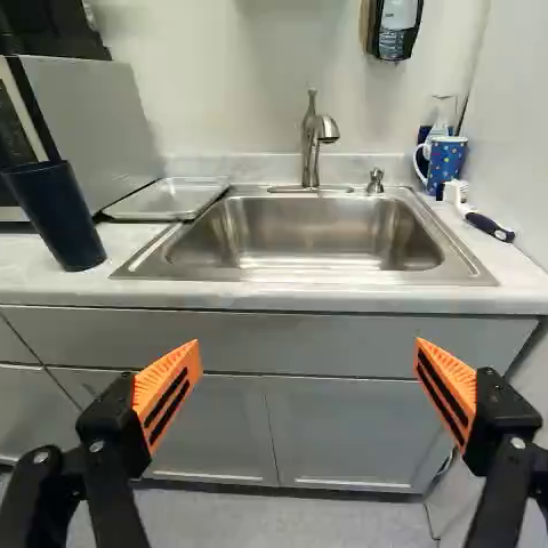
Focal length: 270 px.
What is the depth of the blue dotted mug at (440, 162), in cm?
62.3
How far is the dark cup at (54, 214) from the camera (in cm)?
37.3
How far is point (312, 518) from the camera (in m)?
0.75
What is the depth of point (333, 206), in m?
0.74
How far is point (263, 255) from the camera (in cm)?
81.7
